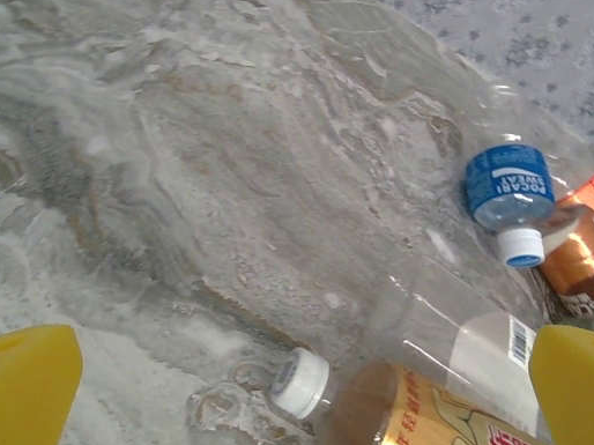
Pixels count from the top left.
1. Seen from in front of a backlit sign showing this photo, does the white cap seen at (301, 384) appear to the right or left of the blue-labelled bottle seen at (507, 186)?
left
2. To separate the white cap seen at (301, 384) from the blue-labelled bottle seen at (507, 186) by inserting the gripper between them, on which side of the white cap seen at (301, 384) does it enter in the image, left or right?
right
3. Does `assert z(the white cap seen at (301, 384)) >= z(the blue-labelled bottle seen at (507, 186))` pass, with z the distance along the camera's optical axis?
no
